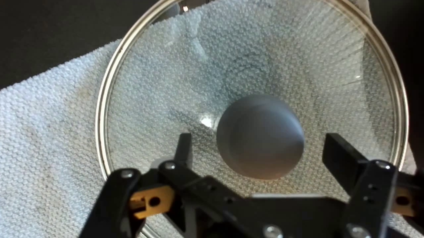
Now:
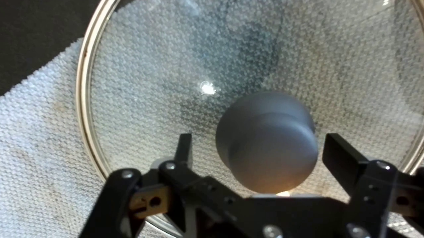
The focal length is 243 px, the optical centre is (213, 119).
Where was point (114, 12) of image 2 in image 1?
[152, 24]
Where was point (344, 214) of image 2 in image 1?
on the gripper
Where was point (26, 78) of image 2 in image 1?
[63, 63]
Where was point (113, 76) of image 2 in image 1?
[137, 72]
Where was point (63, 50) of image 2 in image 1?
[102, 45]
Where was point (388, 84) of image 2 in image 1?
[360, 112]
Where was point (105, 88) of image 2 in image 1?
[128, 82]
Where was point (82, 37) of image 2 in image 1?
[121, 38]
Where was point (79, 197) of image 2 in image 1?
[71, 185]
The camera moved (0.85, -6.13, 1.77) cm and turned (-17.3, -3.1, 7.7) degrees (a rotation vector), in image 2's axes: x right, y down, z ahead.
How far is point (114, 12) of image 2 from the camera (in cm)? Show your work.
Match in image 1: (152, 24)
Lens distortion: small
Corrected for the turn = (152, 24) rotated by (17.3, 3.1, -7.7) degrees = (136, -62)
Disparity in y = -62 - 12 = -74 px
Pixels from centre = -62 - 119 = -181 px
Depth = (focal length * move down - pixels from centre * move ahead) / disparity = (243 * (-6.13) - (-181) * 1.77) / (-74) = (-1489.59 - (-320.37)) / (-74) = -1169.22 / (-74) = 15.8 cm
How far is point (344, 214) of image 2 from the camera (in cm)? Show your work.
Match in image 1: it moves with the camera, so can't triangulate
Depth by eye: about 7.7 cm
